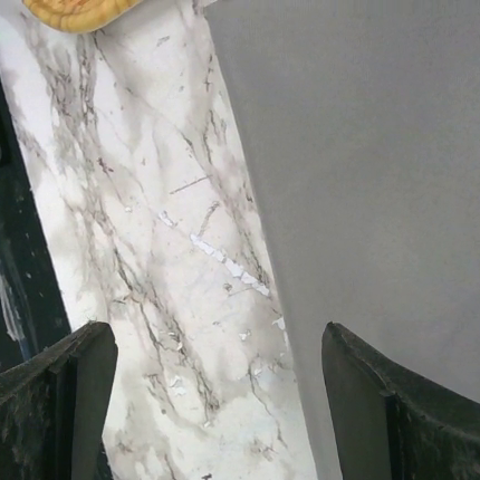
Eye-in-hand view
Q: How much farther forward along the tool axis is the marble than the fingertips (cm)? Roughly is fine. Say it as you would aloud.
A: Twenty centimetres.
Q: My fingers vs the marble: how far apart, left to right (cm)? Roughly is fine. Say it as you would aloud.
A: Left by seven centimetres.
